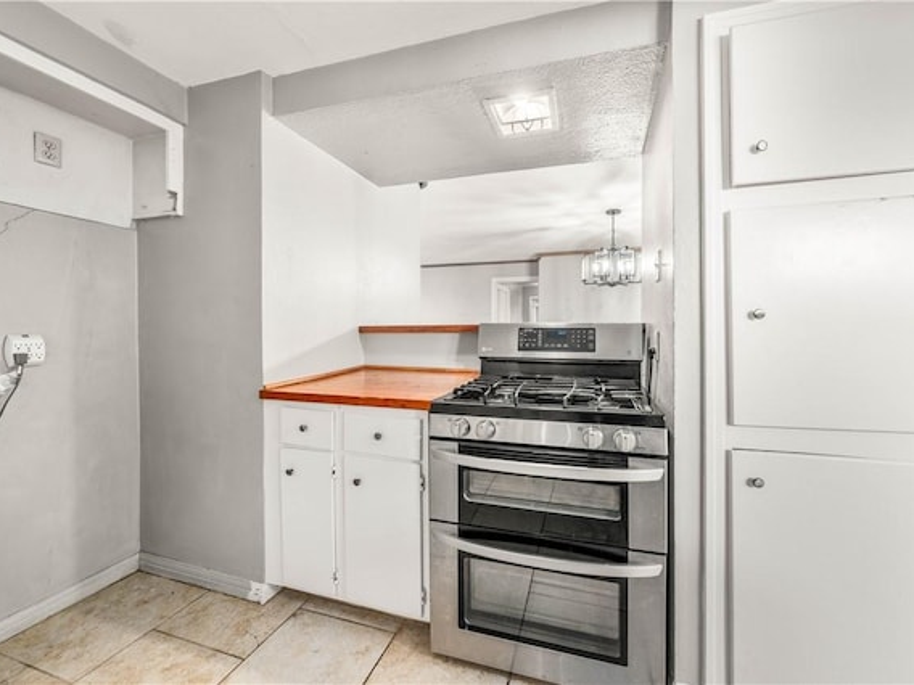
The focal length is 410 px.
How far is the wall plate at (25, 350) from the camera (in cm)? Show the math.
Edges: (2, 351), (46, 351)
Real size ≈ 16.4 cm
Size in pixels = 46 − 2 = 44 px
Depth = focal length × real size / size in pixels = 410 × 16.4 / 44 = 152.8 cm
